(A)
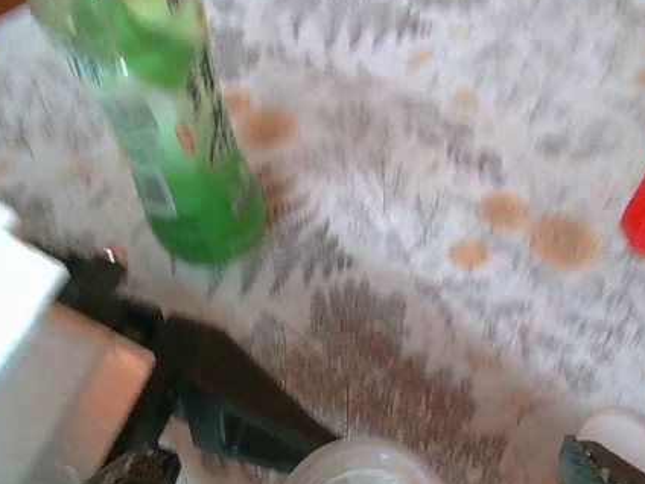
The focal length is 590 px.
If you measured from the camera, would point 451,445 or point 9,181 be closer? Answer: point 451,445
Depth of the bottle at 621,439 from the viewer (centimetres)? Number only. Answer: 26.9
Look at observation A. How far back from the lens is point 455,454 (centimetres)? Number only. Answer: 27.5
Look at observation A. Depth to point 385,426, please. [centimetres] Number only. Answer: 28.7
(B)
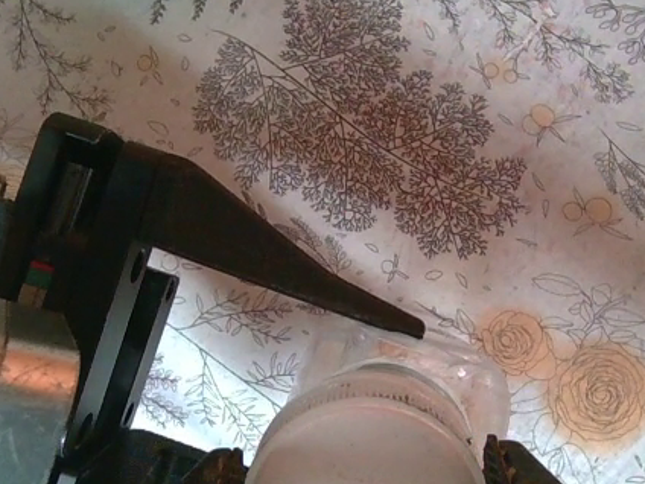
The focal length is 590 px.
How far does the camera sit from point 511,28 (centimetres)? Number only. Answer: 26.4
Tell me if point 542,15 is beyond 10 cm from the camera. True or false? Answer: True
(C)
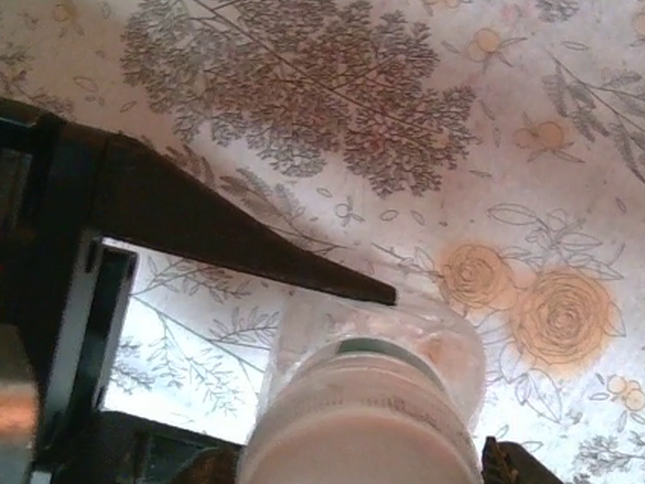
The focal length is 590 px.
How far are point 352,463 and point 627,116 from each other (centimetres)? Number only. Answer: 22.1
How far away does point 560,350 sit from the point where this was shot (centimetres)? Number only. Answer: 24.6
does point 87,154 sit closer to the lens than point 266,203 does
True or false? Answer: True
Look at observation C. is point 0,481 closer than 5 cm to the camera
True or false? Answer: False
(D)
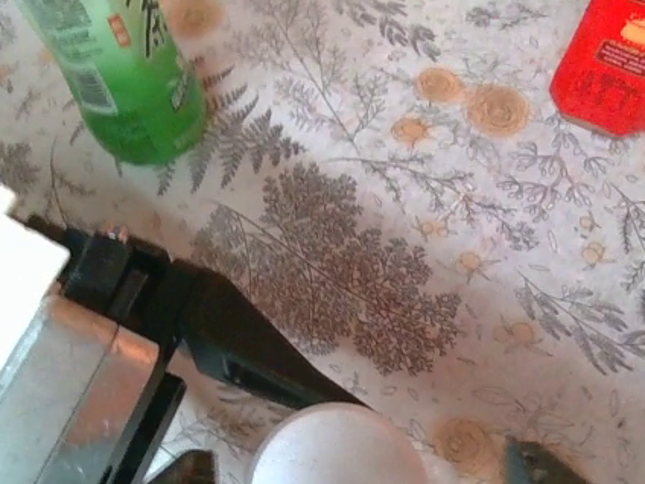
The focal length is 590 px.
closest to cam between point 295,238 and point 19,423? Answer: point 19,423
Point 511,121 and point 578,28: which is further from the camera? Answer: point 511,121
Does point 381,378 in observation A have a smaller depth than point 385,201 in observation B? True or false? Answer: False
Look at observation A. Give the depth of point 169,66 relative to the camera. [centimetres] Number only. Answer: 25.2
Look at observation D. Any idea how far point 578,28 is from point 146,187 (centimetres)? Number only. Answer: 25.6
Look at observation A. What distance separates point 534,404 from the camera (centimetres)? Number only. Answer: 28.5
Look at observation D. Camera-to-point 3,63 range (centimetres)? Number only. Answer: 40.9
